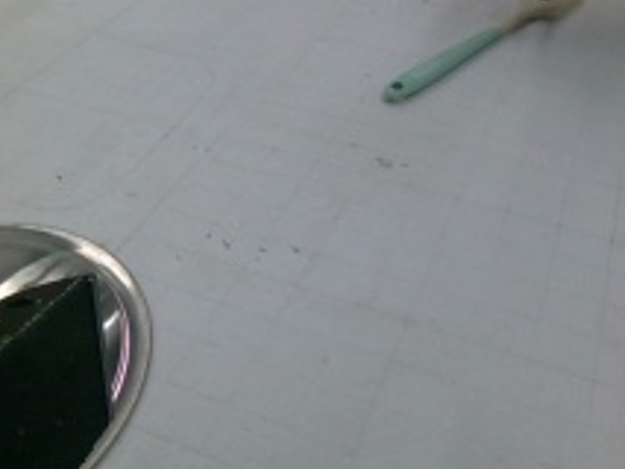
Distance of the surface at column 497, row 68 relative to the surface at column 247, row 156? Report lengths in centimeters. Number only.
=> 16.9
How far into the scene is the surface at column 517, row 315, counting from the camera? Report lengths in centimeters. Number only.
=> 24.9
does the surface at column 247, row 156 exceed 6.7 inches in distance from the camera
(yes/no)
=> yes
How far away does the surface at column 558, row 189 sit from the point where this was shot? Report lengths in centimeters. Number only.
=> 30.4
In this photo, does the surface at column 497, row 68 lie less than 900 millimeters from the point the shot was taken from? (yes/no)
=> yes
